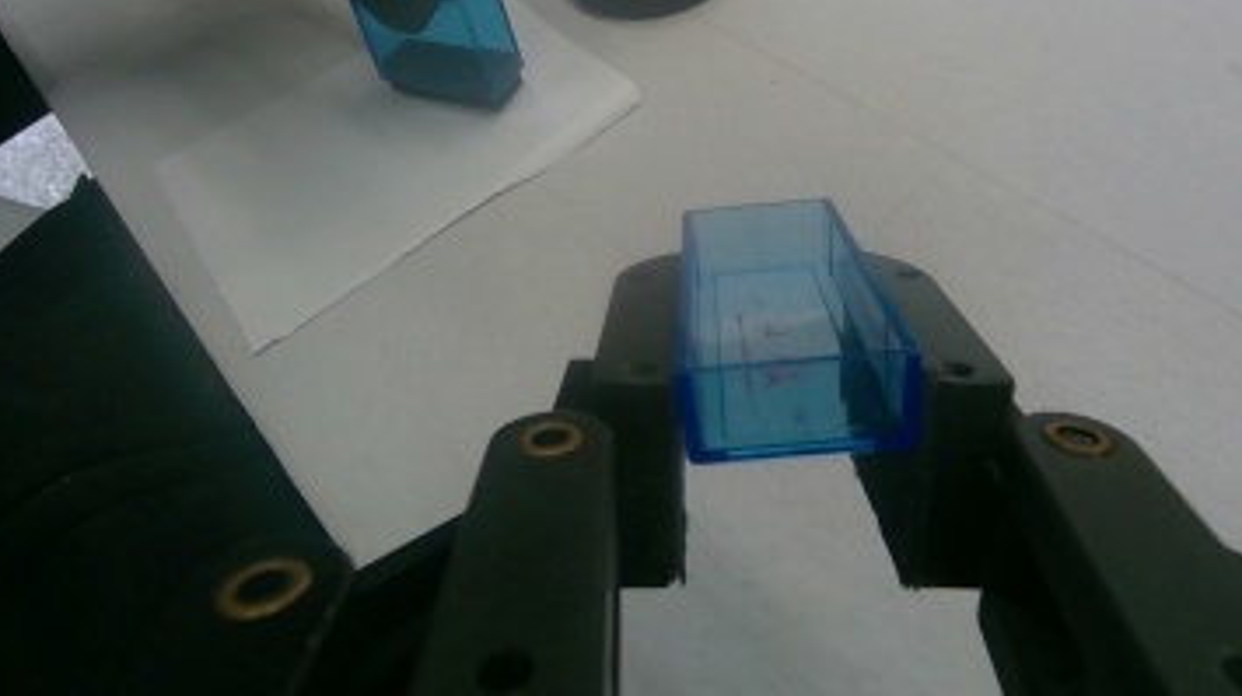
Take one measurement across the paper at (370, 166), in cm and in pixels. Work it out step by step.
Physical span: about 14.7 cm
Opposite edges: (203, 260), (582, 49)
Span in pixels = sqrt((582 - 203)^2 + (260 - 49)^2) = 434 px
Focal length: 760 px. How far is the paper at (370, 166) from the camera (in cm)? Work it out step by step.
Distance from the camera = focal length * physical span / span in pixels = 760 * 14.7 / 434 = 25.7 cm
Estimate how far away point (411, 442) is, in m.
0.20
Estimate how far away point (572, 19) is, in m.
0.29
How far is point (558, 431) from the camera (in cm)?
7.3
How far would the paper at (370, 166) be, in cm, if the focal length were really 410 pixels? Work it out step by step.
Distance from the camera = focal length * physical span / span in pixels = 410 * 14.7 / 434 = 13.9 cm
